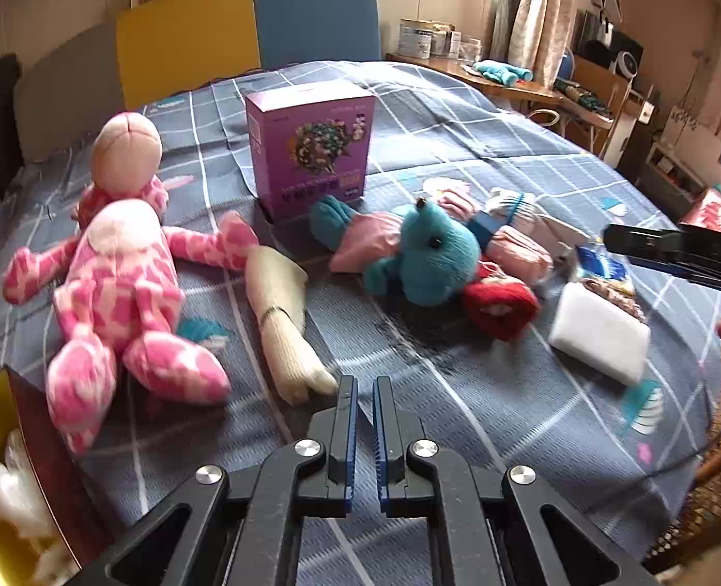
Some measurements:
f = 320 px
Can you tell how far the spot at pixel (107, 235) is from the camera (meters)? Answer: 0.151m
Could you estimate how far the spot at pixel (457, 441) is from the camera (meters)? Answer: 0.167m
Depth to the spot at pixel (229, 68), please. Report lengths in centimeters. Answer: 61.8cm
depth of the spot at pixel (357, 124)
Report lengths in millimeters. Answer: 252mm
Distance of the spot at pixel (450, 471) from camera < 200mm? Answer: Yes
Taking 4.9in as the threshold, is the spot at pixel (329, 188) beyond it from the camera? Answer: Yes
